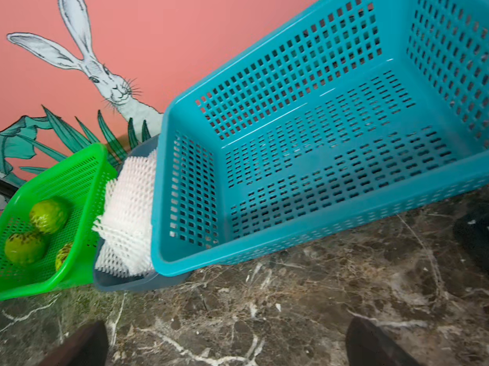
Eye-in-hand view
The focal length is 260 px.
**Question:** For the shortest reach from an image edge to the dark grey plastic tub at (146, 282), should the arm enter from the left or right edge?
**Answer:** left

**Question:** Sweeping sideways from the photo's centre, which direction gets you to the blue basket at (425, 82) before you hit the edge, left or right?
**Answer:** right

